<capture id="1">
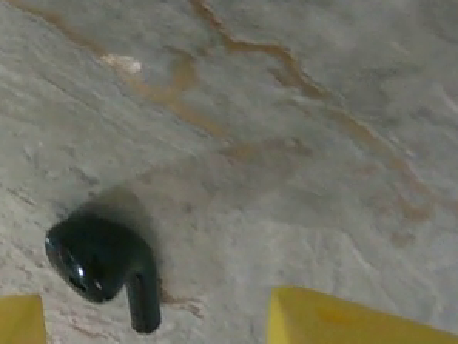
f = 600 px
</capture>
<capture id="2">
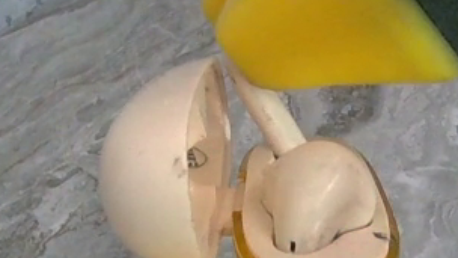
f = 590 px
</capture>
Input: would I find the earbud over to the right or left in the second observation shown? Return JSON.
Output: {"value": "right"}
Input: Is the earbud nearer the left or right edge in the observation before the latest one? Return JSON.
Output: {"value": "left"}
